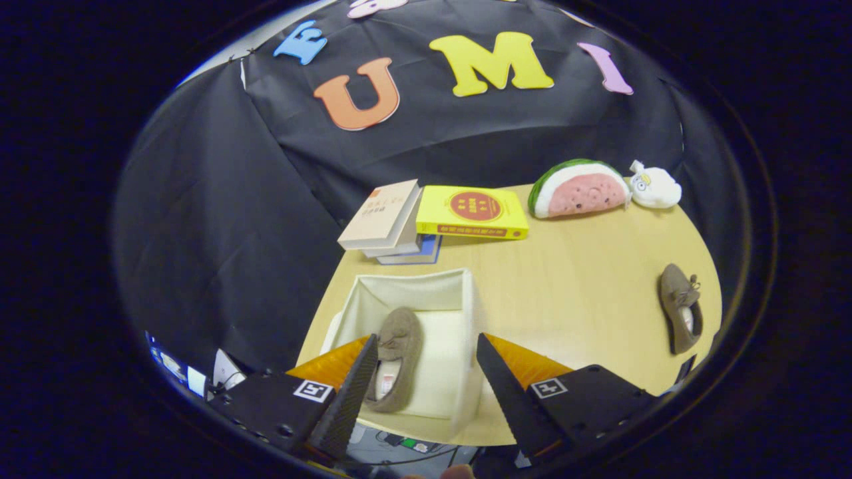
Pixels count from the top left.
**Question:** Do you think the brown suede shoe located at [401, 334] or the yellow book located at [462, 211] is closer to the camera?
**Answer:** brown suede shoe

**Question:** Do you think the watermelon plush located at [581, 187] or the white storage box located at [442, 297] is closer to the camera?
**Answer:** white storage box

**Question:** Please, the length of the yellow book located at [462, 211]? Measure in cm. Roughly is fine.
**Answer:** 27

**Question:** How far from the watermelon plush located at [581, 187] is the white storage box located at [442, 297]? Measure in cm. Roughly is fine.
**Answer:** 44

